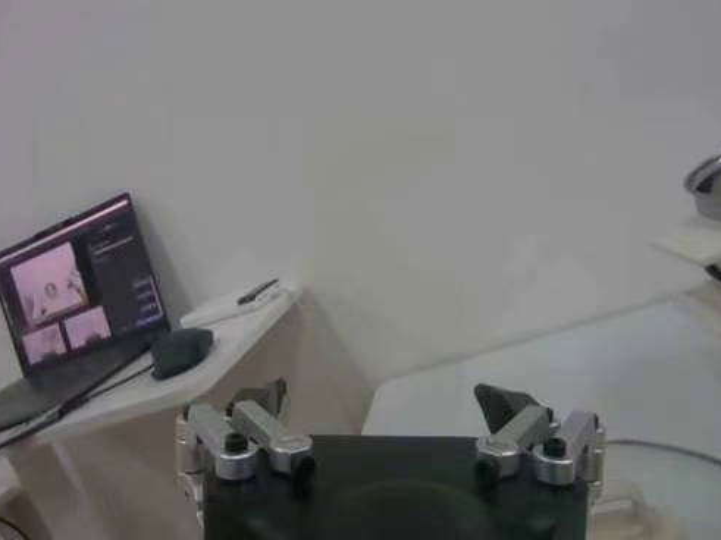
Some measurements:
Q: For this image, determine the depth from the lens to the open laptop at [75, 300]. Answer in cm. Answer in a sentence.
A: The distance between the lens and the open laptop at [75, 300] is 87.8cm.
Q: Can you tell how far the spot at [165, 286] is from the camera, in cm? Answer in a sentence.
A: The distance between the lens and the spot at [165, 286] is 87.1cm.
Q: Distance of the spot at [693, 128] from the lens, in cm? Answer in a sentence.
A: The spot at [693, 128] has a depth from the camera of 62.5cm.
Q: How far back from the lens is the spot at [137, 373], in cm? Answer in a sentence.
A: The spot at [137, 373] sits 61.8cm from the camera.
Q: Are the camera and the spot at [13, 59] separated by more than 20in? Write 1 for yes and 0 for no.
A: 1
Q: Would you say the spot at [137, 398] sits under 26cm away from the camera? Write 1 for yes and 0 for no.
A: 0
